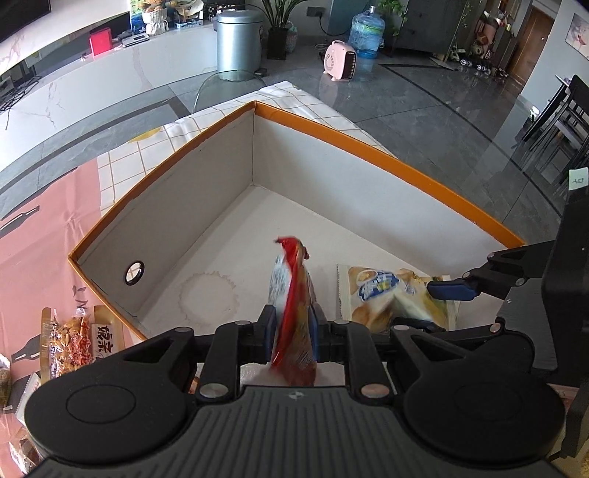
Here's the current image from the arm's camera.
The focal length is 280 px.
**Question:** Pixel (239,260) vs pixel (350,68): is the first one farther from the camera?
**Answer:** no

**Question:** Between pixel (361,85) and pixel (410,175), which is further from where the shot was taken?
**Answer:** pixel (361,85)

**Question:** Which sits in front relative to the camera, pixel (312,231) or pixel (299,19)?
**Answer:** pixel (312,231)

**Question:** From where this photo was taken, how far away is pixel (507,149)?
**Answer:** 142 centimetres

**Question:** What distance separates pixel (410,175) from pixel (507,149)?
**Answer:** 195 centimetres

